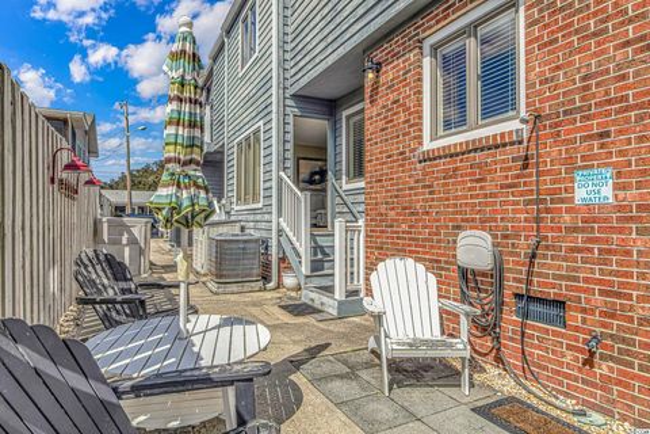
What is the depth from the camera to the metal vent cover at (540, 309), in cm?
293.8
